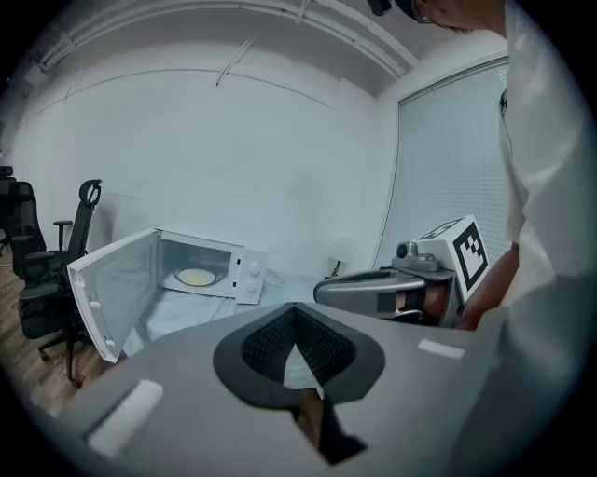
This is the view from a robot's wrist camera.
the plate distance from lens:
19.8 inches.
